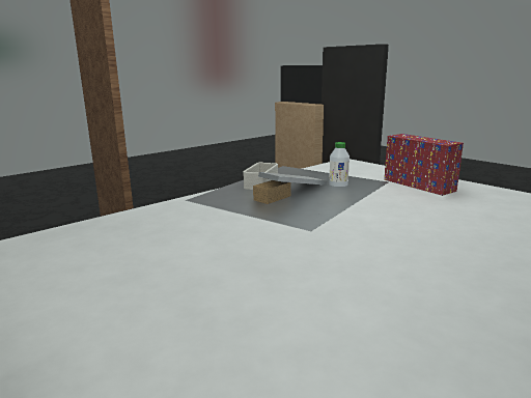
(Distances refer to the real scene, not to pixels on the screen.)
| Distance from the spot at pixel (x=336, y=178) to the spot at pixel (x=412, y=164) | 22.3 cm |
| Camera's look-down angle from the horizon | 18° |
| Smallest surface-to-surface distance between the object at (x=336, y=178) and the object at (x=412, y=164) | 13.1 cm |
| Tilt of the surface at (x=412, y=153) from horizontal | 90° |
